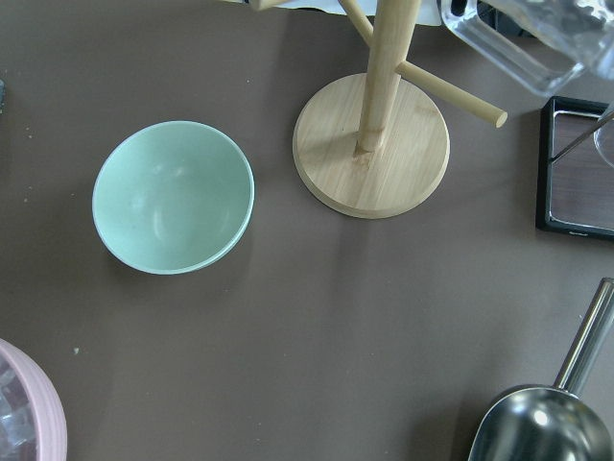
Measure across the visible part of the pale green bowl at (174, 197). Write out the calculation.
Real size ≈ 13.4 cm
Edge pixels: (92, 197), (253, 197)
Size in the image = 253 - 92 = 161 px
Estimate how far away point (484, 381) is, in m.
0.373
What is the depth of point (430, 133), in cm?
42.4
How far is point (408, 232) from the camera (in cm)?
41.0
